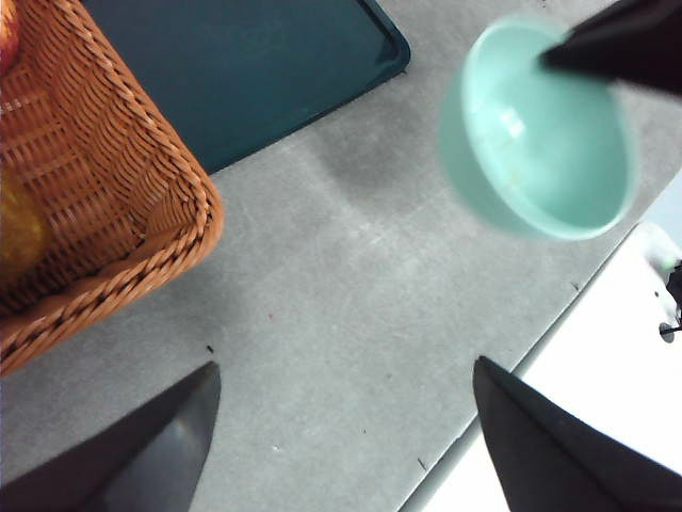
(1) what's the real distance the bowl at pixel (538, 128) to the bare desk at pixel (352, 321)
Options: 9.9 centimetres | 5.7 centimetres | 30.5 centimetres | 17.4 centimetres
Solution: 17.4 centimetres
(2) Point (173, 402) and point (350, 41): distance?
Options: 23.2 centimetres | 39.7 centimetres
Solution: 39.7 centimetres
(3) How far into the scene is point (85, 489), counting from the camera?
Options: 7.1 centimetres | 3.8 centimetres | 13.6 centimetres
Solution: 7.1 centimetres
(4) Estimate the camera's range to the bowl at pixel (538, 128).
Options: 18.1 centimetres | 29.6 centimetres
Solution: 29.6 centimetres
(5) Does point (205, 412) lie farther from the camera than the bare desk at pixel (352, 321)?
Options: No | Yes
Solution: No
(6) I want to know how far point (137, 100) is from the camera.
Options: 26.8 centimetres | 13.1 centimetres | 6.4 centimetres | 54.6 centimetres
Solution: 26.8 centimetres
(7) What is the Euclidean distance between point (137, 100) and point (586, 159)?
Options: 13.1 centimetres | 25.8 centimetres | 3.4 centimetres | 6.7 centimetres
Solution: 25.8 centimetres
